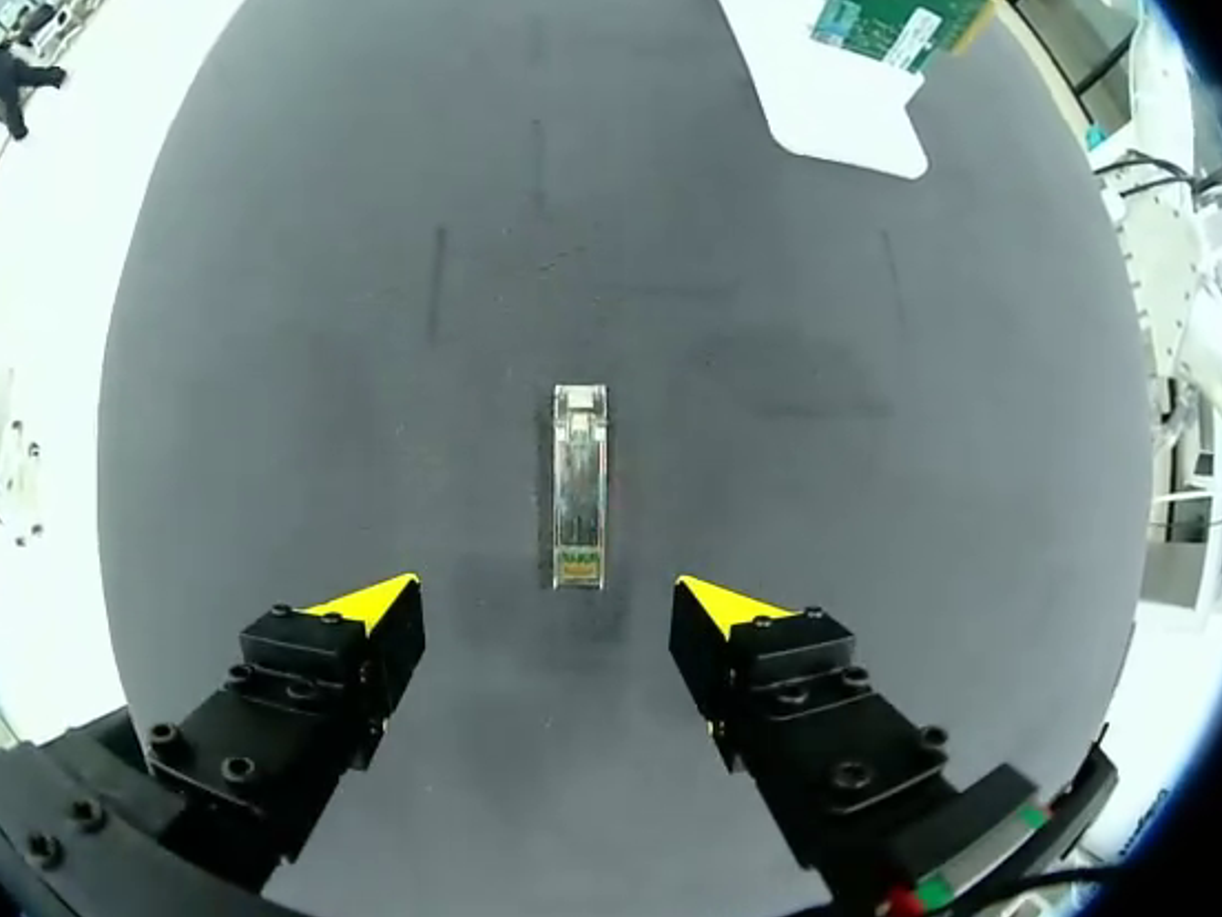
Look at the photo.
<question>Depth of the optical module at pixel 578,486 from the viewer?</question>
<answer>0.130 meters.</answer>
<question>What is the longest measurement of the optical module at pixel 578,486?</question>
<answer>0.058 meters.</answer>
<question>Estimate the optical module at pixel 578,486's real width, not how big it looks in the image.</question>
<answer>0.016 meters.</answer>
